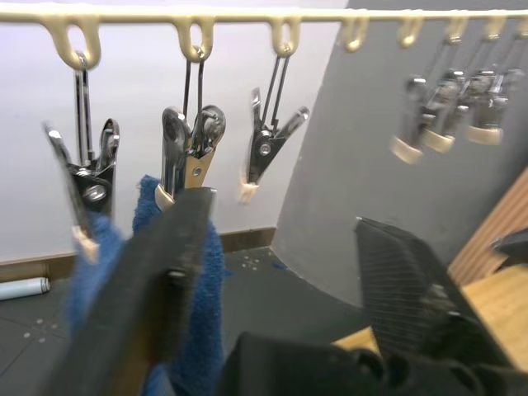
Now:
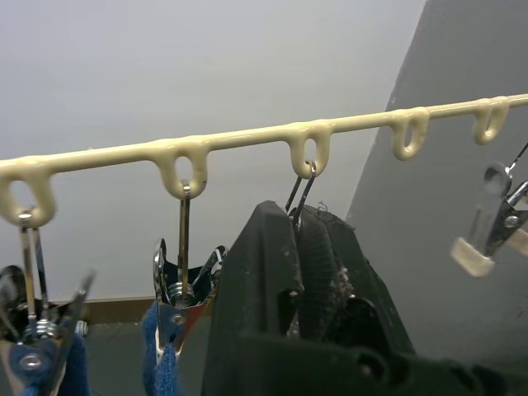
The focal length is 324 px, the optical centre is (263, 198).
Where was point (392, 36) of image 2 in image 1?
out of view
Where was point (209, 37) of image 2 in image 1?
out of view
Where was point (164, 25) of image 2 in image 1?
out of view
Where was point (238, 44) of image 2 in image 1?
out of view
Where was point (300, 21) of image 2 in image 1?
out of view
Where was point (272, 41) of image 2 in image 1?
out of view
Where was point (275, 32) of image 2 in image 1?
out of view
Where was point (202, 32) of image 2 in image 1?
out of view
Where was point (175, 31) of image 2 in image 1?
out of view
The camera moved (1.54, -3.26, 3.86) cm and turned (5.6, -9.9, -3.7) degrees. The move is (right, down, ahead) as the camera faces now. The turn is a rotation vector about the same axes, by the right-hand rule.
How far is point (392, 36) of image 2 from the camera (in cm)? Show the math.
Same point in image 1: out of view, so can't triangulate
Estimated depth ≈ 71.7 cm
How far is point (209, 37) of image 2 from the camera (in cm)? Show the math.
Same point in image 1: out of view, so can't triangulate
Estimated depth ≈ 60.8 cm
